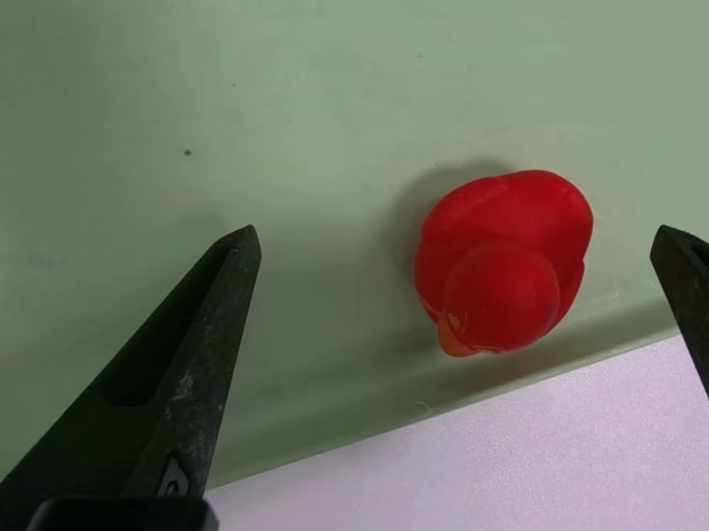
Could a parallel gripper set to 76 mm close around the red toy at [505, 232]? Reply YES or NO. YES.
